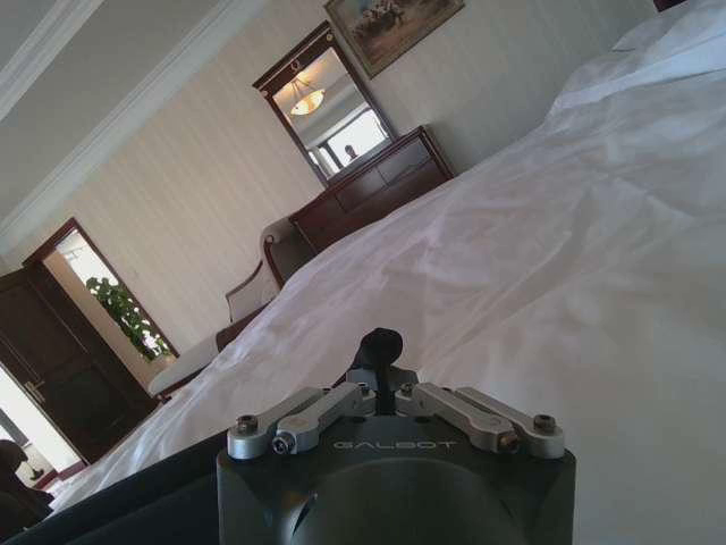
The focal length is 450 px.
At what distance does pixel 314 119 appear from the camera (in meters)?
3.458

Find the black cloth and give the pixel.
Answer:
(126,493)

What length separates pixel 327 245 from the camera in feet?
10.840

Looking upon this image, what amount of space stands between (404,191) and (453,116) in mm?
736

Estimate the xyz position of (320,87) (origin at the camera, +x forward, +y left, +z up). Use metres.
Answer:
(3.369, 0.286, 1.437)

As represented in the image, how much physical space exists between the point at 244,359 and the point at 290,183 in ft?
10.148

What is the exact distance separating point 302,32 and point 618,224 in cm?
347.2

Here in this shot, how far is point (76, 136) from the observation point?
3761 millimetres

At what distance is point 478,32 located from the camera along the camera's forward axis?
3047 millimetres

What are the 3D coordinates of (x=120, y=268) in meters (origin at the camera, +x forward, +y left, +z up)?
(4.384, 2.352, 0.084)

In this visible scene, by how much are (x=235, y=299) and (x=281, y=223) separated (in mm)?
1175

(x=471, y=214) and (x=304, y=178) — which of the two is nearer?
(x=471, y=214)

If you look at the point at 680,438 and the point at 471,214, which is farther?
the point at 471,214

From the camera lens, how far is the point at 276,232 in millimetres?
3119

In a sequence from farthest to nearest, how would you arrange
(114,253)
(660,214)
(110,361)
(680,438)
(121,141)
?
(110,361) → (114,253) → (121,141) → (660,214) → (680,438)

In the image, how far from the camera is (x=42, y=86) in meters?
2.905

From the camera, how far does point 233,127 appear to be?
3.662 m

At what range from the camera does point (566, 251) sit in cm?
41.2
